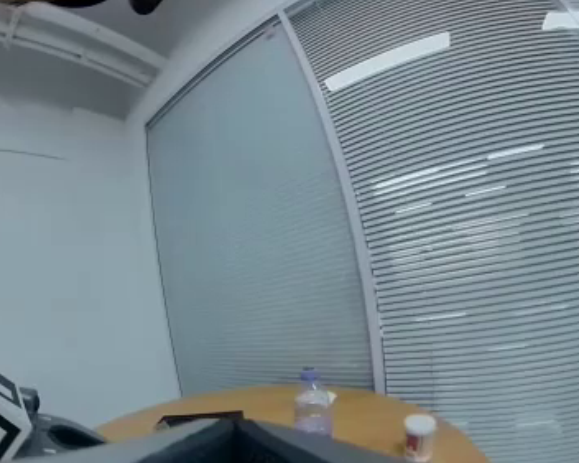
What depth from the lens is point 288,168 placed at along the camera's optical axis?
101.2 cm

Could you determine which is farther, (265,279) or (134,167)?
(134,167)

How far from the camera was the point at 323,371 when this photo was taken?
2.716ft

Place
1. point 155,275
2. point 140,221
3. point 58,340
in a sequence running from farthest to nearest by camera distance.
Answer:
point 140,221
point 155,275
point 58,340

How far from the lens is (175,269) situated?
1.254 meters

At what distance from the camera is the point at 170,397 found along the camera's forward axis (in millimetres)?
1123

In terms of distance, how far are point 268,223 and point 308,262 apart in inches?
9.17

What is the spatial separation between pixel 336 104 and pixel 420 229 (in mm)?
543

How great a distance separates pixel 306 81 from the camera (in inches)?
40.47

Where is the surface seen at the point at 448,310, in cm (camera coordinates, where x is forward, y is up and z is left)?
(69.8, -21.3, -49.3)

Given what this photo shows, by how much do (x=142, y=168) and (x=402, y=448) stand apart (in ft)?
6.044

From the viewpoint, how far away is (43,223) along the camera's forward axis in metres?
0.952

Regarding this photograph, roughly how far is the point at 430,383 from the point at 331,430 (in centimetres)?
50.7

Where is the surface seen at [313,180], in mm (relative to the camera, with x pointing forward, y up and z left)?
(960, 190, -90)

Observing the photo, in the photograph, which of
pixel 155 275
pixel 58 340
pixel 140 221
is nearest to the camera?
pixel 58 340

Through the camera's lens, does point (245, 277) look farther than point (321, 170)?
Yes

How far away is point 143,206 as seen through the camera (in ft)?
4.662

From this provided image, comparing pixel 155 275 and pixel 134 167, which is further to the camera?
pixel 134 167

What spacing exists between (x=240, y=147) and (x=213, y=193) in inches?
9.92

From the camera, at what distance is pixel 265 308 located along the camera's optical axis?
3.193 ft

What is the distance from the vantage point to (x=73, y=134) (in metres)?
1.278

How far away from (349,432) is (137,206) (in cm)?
164.7

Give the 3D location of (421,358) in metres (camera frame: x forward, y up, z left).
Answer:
(0.700, -0.373, -0.438)
